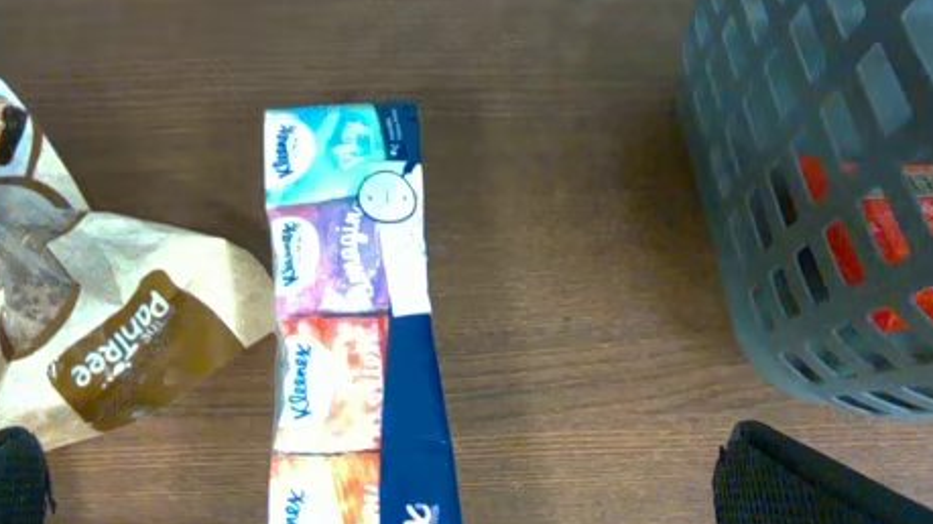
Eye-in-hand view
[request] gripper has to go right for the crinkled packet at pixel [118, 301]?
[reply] no
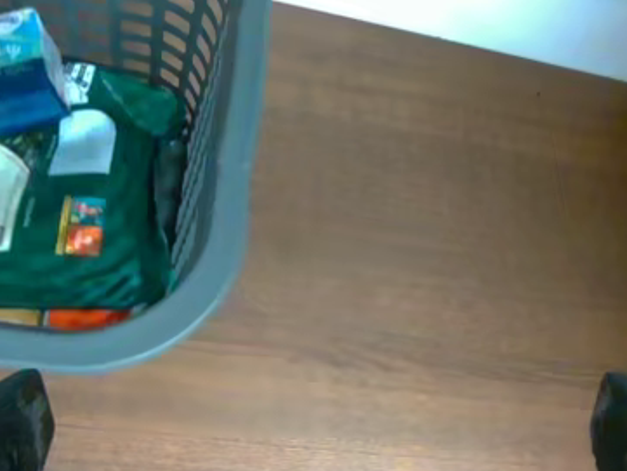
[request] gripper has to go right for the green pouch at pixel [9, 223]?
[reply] no
